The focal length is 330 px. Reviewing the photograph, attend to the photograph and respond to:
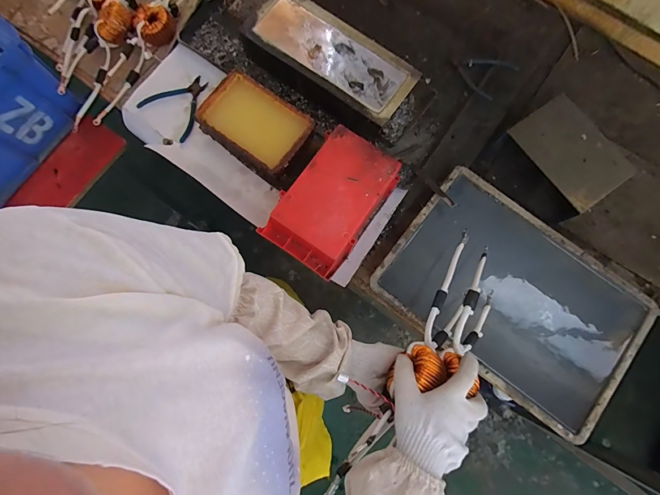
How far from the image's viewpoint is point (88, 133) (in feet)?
2.431

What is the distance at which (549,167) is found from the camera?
0.630 m

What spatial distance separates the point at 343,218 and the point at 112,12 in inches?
26.39

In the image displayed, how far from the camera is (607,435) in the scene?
49.76 inches

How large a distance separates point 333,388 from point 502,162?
0.564 m

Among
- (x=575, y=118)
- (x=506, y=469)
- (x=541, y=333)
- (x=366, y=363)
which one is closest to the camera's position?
(x=366, y=363)

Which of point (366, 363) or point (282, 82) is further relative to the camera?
point (282, 82)

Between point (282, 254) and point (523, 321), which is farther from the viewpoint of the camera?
point (282, 254)

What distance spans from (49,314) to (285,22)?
677mm

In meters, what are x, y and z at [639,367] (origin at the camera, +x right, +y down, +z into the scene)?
(1.191, 0.462, 1.283)

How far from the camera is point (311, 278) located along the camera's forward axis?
1441mm

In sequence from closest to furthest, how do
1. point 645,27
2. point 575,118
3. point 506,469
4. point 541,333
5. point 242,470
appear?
1. point 242,470
2. point 541,333
3. point 575,118
4. point 645,27
5. point 506,469

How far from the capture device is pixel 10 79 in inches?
24.13

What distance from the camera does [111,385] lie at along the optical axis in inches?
7.21

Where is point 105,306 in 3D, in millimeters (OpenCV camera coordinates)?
(-129, 34, 192)

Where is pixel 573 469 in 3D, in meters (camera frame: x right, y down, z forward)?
(0.939, 0.858, 1.289)

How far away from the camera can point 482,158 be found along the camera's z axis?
71.2cm

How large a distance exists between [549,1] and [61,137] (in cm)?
115.7

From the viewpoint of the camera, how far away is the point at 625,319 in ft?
2.006

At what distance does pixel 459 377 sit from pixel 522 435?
1.208 meters

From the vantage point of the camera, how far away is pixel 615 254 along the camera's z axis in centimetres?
68.1

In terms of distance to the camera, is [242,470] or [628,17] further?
[628,17]

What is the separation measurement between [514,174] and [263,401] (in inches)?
26.29
